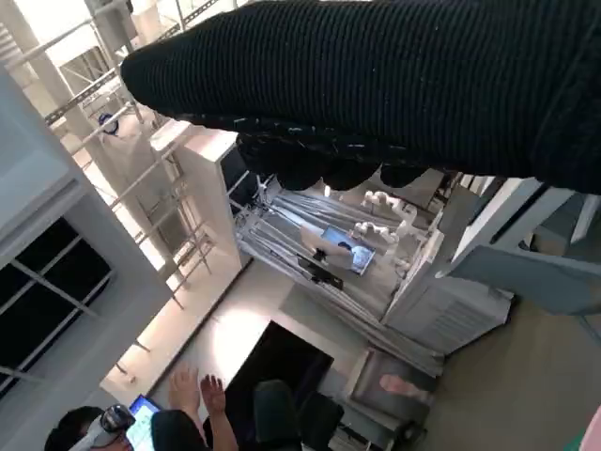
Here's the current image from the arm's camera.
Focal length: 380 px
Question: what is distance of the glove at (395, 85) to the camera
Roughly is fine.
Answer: The range from the camera to the glove at (395, 85) is 6 centimeters.

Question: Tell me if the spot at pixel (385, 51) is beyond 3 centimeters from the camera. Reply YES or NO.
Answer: YES.

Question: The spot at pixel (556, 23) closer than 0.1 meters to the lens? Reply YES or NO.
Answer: YES.

